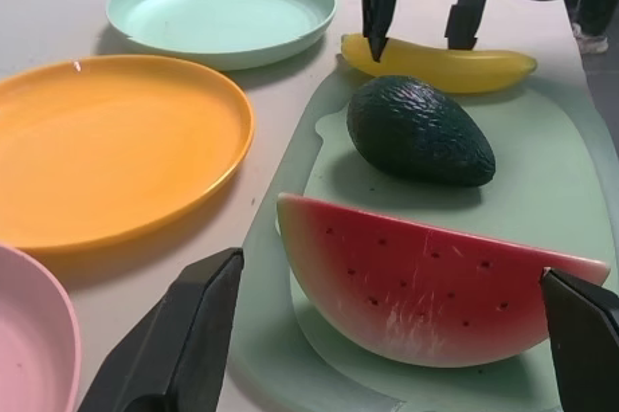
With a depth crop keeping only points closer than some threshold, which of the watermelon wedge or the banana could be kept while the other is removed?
the watermelon wedge
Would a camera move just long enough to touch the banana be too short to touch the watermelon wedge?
no
